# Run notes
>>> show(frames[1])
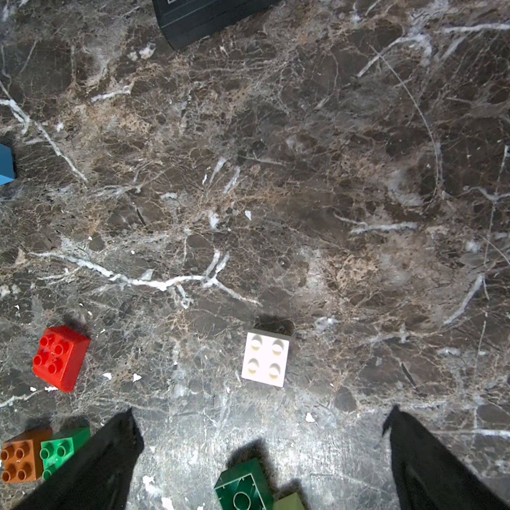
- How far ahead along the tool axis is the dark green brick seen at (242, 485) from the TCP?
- Around 6.0cm to go.
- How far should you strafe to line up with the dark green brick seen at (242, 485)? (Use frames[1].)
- 1.3cm left, roughly.
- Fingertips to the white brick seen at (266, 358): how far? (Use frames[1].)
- Around 12.1cm, I'd say.
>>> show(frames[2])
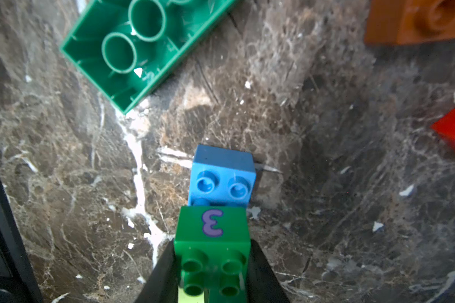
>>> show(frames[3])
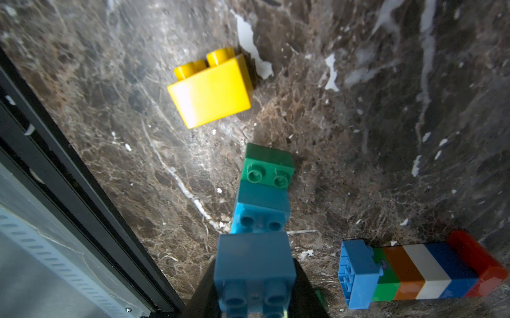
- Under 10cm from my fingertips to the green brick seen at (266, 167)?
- yes
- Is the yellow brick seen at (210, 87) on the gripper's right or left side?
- Left!
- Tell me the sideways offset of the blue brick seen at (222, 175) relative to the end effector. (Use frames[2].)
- It comes to 0.5cm right.
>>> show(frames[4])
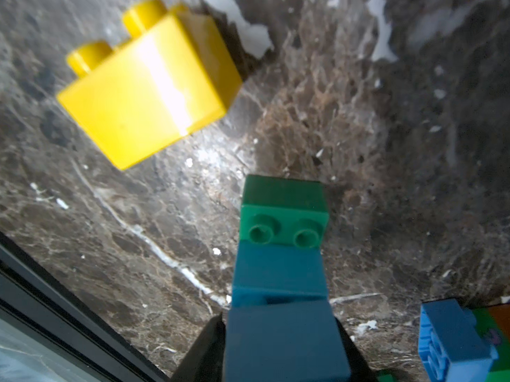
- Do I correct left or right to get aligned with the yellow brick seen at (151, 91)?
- My answer: left.
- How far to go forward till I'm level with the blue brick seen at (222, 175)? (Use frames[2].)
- 1.3cm along the approach axis.
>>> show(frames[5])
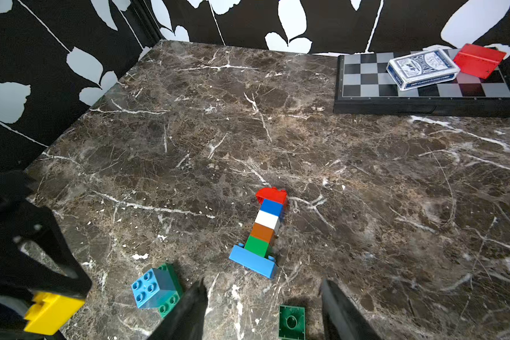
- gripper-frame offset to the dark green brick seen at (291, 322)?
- To get to the dark green brick seen at (291, 322): 3.7cm right, 16.9cm down and 7.7cm forward.
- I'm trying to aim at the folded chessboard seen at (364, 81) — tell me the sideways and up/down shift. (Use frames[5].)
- Move 20.3cm right and 7.6cm up.
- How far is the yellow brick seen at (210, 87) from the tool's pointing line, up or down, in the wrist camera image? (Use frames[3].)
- Approximately 8.1cm up.
